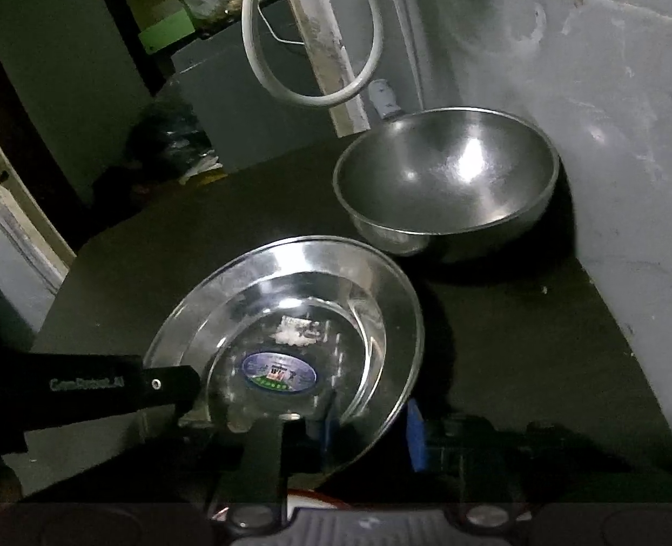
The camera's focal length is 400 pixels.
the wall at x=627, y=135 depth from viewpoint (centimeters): 12.2
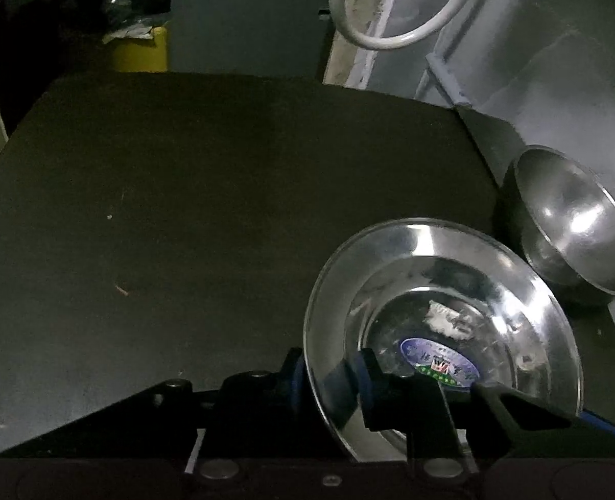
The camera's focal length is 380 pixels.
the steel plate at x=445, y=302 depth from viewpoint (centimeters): 19.9
